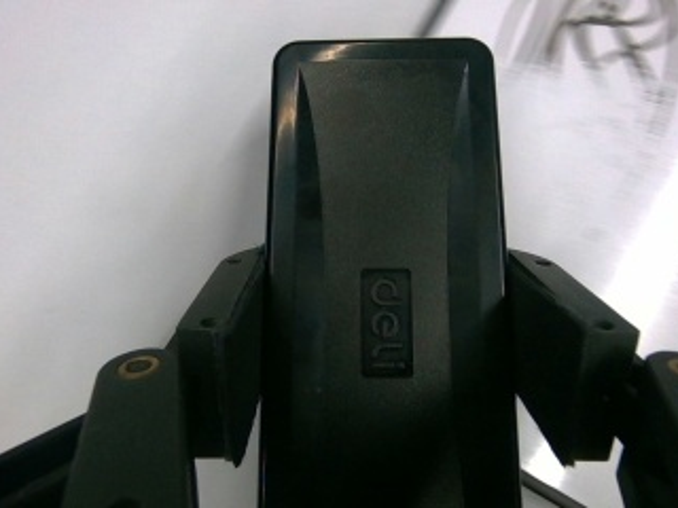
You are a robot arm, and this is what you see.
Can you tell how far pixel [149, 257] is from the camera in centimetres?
13.3 centimeters
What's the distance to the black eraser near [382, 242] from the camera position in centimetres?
8.2 centimeters
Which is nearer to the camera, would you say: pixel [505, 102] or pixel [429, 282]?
Pixel [429, 282]
